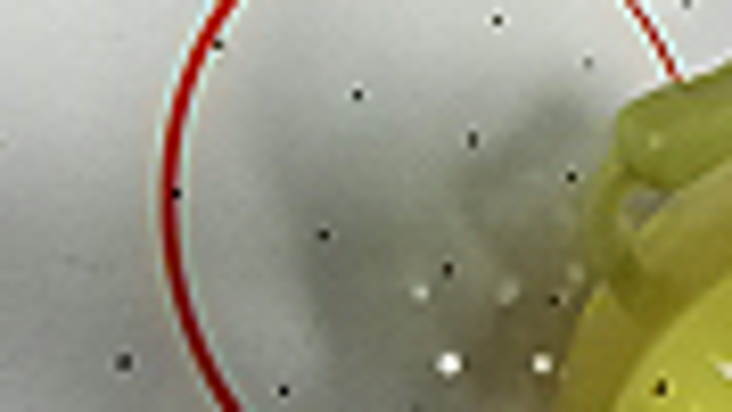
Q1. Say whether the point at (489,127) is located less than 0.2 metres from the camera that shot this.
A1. Yes.

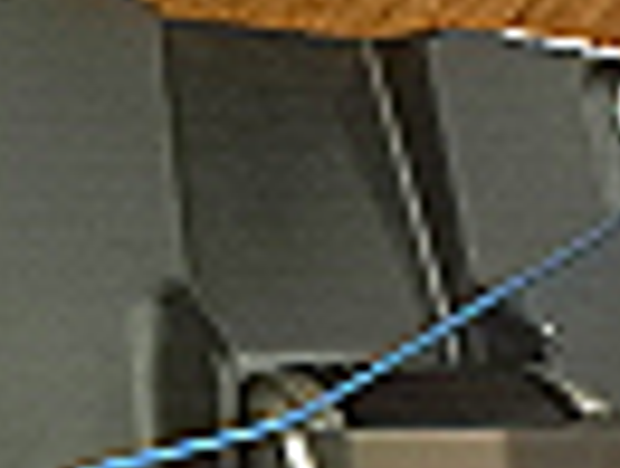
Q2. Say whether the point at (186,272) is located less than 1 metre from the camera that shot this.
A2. Yes.

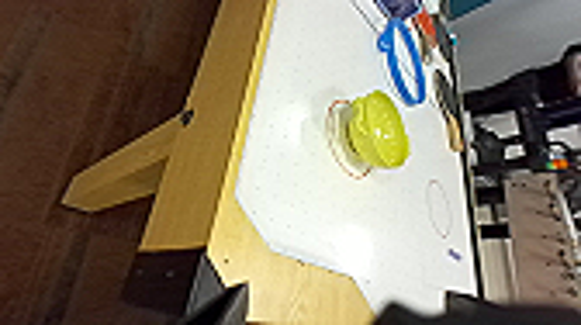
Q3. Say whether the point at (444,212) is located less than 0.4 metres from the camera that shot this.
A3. No.

